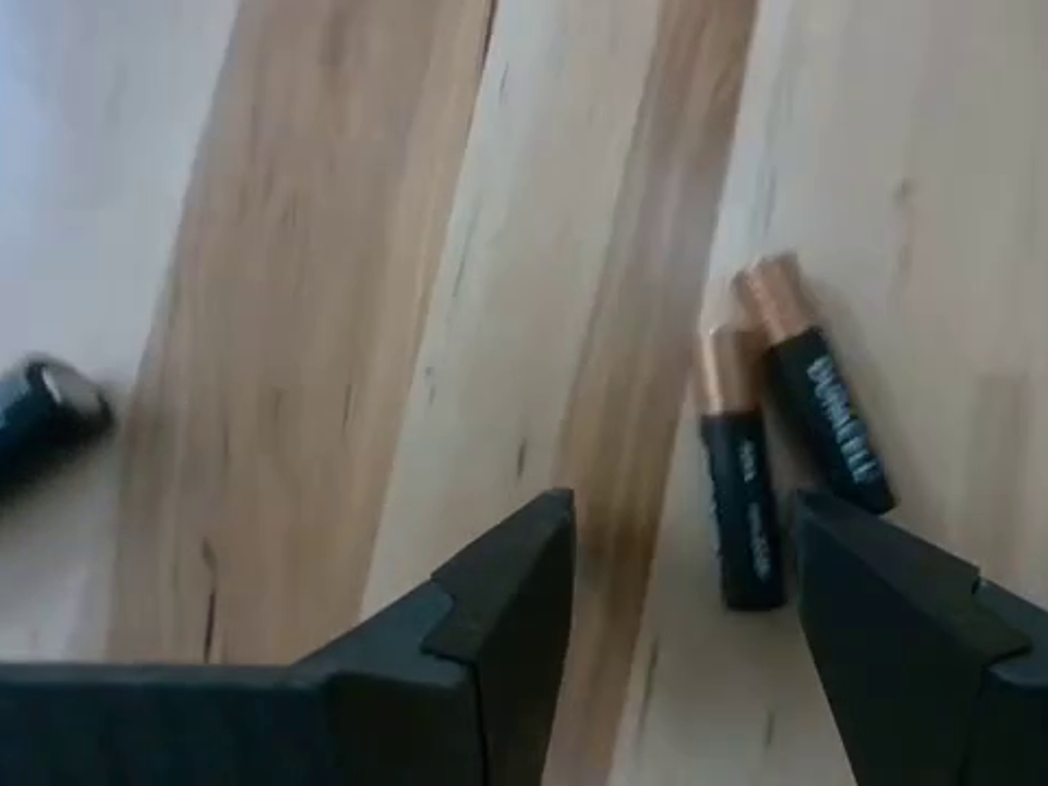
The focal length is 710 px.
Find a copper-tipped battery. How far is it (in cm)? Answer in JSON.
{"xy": [813, 396], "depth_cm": 10.4}
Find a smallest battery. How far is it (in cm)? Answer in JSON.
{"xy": [725, 389], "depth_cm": 10.8}
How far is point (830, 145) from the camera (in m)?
0.119
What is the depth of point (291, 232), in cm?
11.6
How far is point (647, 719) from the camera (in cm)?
11.2
